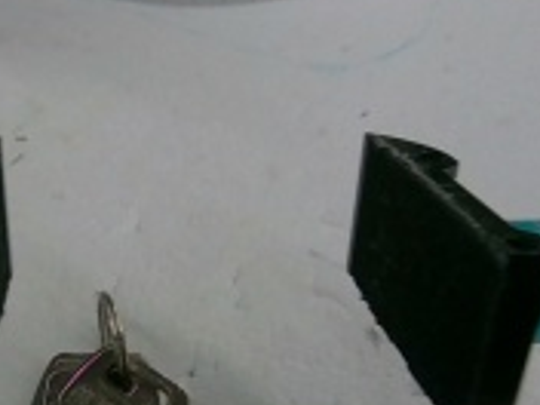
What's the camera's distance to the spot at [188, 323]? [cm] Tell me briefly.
In this image, the depth of the spot at [188, 323] is roughly 14.6 cm.
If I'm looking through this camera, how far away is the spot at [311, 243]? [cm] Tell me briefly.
The camera is separated from the spot at [311, 243] by 16.6 cm.
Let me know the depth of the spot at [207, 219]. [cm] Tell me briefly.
Looking through the camera, the spot at [207, 219] is about 16.8 cm away.
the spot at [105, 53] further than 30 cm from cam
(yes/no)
no
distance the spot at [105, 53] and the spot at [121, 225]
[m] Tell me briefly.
The 3D distance between the spot at [105, 53] and the spot at [121, 225] comes to 0.073 m.
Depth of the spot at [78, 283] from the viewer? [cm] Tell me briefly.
The distance from the camera to the spot at [78, 283] is 15.0 cm.
